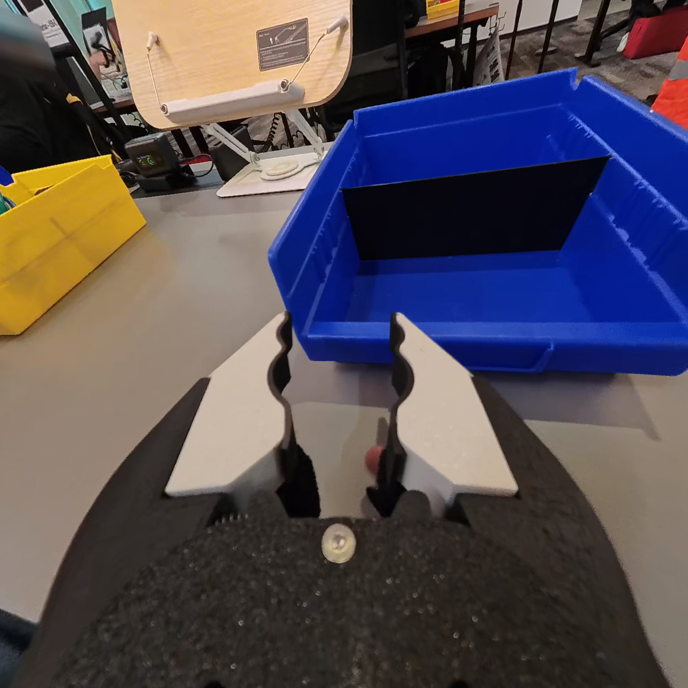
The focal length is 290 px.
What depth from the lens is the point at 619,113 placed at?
198 millimetres

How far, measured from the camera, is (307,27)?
0.340m

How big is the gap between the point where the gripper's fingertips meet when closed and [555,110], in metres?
0.326

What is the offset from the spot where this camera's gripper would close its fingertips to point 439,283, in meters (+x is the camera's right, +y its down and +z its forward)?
(0.088, -0.040, 0.110)

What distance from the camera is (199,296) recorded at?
12.88 inches

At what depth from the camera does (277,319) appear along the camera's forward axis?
122mm

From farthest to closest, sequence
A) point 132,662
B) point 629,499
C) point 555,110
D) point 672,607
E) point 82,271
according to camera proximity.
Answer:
point 82,271, point 555,110, point 629,499, point 672,607, point 132,662

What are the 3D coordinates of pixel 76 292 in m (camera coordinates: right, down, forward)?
(-0.362, -0.069, 0.390)

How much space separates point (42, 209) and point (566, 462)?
0.573 metres

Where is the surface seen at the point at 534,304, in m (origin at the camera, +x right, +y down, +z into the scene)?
(0.149, -0.031, 0.226)

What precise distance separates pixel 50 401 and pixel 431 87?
251.1 cm

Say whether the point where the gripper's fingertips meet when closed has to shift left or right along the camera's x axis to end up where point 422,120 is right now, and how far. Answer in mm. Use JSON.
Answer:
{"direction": "right", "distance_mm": 86}

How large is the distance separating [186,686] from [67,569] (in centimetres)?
3.1

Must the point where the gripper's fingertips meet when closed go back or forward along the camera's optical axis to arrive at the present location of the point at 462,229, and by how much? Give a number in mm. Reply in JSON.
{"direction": "forward", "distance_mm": 107}

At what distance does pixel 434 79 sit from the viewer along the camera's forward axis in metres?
1.858

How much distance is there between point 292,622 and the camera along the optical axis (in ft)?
0.135

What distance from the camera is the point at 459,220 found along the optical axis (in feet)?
0.828

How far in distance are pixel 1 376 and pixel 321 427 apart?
0.357 m

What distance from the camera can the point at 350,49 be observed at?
33.5 centimetres

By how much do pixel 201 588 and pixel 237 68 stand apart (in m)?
0.533

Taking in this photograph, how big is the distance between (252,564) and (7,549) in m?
0.256

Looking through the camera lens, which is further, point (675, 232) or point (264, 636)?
point (675, 232)

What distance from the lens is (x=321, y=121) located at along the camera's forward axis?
5.257 ft

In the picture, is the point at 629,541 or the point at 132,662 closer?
the point at 132,662

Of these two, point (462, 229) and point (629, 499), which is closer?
point (629, 499)

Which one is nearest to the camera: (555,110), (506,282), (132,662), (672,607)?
(132,662)

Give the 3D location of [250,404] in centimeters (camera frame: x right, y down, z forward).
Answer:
(-2.7, 1.7, 8.2)
